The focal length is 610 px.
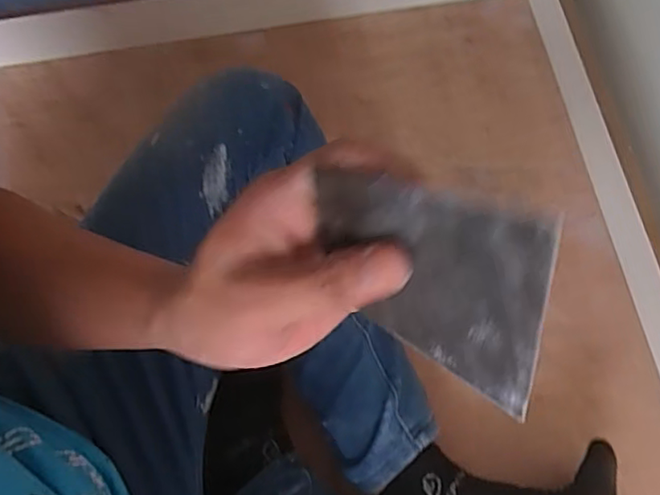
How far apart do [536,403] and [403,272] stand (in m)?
0.452

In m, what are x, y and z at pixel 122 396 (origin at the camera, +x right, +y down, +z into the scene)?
(-0.159, 0.114, 0.480)

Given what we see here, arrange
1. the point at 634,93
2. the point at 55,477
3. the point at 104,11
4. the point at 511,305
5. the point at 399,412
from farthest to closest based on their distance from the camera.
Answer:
the point at 634,93
the point at 104,11
the point at 399,412
the point at 55,477
the point at 511,305

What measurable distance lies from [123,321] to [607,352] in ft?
1.619

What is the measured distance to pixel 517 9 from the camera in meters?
0.818

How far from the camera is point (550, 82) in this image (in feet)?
2.482

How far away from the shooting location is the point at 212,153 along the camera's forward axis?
0.528m

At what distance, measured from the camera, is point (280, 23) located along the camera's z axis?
33.14 inches

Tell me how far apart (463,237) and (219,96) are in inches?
15.87

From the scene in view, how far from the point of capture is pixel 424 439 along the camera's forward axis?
0.551 m

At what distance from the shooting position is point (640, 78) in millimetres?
979

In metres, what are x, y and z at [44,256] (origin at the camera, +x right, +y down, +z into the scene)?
(-0.162, 0.005, 0.359)

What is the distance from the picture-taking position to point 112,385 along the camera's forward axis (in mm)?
481

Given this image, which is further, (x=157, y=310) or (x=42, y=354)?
(x=42, y=354)

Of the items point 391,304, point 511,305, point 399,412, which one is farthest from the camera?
point 399,412

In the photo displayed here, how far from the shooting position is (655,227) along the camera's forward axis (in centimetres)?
107.3

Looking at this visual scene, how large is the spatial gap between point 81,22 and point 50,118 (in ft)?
0.431

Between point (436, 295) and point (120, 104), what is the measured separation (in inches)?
26.56

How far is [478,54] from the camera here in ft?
2.622

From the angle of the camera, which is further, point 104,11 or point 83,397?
point 104,11

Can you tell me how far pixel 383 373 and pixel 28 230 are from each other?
309mm

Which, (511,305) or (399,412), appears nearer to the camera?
(511,305)

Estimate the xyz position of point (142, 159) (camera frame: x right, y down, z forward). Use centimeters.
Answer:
(-16.4, -7.7, 54.7)
